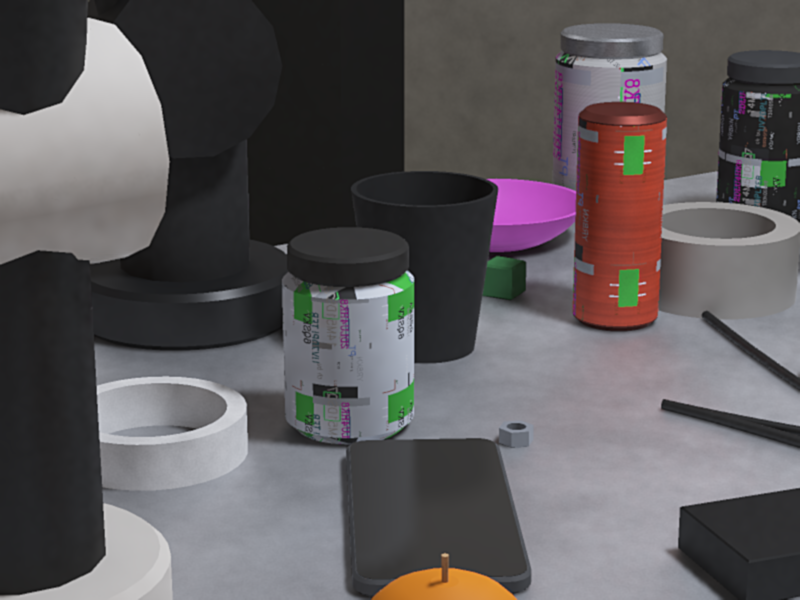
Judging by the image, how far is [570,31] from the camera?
132.8cm

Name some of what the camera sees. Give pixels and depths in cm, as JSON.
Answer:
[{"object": "cube", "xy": [505, 278], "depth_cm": 115.2}, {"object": "jar", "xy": [761, 132], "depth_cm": 124.3}]

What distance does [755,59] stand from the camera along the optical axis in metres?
1.250

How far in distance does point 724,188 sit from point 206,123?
0.420 metres

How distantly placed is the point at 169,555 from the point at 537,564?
0.549 feet

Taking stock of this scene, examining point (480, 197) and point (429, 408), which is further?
point (480, 197)

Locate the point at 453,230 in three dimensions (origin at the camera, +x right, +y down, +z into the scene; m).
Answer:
(0.030, -0.039, 1.009)

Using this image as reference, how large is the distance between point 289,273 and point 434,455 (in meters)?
0.123

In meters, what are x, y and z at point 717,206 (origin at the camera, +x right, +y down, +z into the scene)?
(0.212, -0.063, 1.195)

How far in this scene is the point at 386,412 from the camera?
91.9cm

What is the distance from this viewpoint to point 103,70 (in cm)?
65.6

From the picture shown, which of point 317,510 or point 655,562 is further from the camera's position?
point 317,510

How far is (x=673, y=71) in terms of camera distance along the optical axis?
3.618 m

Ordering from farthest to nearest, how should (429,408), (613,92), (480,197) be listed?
(613,92) → (480,197) → (429,408)

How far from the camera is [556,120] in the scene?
1.342 metres

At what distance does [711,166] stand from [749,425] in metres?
2.779

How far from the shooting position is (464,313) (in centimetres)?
103.7

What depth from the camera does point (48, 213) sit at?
64.2cm
